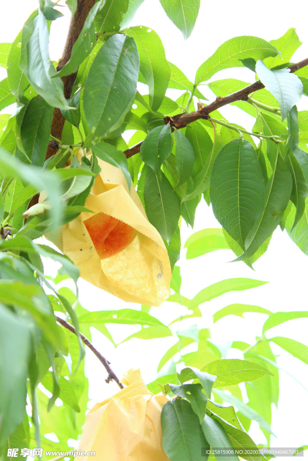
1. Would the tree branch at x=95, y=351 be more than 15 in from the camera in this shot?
yes
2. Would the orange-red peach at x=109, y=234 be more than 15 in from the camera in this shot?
yes
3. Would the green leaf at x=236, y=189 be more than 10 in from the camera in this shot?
yes
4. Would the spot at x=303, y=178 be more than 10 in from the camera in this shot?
yes
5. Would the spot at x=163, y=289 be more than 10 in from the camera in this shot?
yes
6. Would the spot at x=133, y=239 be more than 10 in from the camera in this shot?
yes
